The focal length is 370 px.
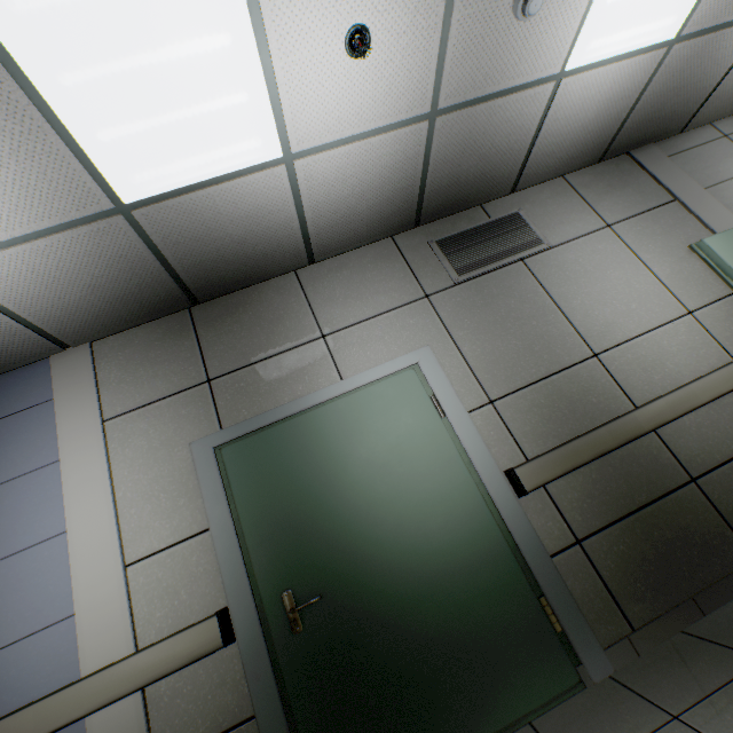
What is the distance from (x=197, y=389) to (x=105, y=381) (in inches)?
27.9

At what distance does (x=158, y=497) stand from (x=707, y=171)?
18.2ft

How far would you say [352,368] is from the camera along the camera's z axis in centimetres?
277

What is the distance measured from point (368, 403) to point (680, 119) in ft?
13.6

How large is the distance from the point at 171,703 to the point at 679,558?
3.05 meters

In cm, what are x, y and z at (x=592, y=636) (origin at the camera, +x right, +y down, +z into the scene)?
(127, 152, 206)

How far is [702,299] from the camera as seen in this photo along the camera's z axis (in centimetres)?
298

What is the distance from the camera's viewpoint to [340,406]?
2.64m

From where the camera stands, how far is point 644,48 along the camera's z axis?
8.75ft

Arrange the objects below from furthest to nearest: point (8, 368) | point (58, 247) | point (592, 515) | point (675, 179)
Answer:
1. point (675, 179)
2. point (8, 368)
3. point (592, 515)
4. point (58, 247)

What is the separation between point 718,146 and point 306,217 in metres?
4.27

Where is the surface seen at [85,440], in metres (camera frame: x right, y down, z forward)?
(-1.96, 0.51, 2.55)

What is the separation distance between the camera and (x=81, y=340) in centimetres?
282

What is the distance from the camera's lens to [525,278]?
121 inches

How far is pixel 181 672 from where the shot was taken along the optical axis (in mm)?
2043

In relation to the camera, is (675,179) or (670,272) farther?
(675,179)

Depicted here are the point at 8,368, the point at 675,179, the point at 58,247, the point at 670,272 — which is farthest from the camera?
the point at 675,179

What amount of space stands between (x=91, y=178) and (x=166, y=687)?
2765 mm

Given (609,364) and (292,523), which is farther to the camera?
(609,364)

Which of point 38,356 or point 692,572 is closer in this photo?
point 692,572

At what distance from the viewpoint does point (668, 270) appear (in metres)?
3.10

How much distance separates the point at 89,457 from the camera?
2500mm

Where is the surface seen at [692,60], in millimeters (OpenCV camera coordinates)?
(2615, -2459, 2941)
